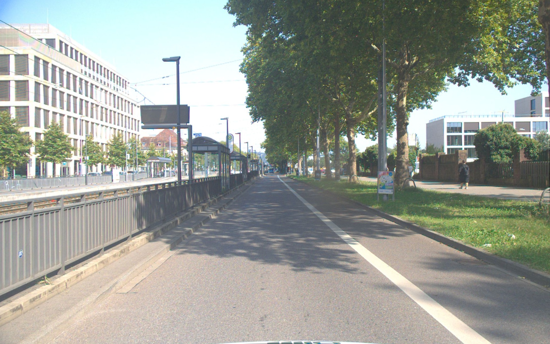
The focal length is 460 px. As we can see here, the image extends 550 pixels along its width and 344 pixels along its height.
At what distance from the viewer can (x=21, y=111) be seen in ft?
230

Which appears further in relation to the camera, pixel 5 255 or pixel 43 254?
pixel 43 254

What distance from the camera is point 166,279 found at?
20.9 feet

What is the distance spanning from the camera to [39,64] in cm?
7213

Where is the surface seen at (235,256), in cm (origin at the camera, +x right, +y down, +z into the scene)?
(-78, 148, 825)

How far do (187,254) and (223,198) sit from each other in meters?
15.0

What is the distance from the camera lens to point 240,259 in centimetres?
792

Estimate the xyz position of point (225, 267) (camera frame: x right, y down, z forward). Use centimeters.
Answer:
(-85, 147, 731)

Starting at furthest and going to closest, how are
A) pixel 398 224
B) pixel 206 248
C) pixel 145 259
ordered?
pixel 398 224
pixel 206 248
pixel 145 259

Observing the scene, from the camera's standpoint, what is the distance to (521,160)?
28620 millimetres

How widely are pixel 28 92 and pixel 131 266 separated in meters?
73.4

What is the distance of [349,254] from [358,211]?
784 cm

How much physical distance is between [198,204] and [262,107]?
20.7m

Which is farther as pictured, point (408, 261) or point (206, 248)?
point (206, 248)

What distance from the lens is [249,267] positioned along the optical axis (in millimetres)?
7317

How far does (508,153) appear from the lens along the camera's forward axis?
32354 mm

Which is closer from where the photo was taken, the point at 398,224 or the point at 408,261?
the point at 408,261

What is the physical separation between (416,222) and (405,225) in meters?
0.29

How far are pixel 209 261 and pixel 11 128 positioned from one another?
51.7m

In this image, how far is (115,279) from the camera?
612cm

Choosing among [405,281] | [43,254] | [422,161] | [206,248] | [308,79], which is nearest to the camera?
[43,254]

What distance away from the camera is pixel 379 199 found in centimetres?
1831

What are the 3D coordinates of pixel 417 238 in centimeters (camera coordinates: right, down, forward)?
(297, 141, 996)
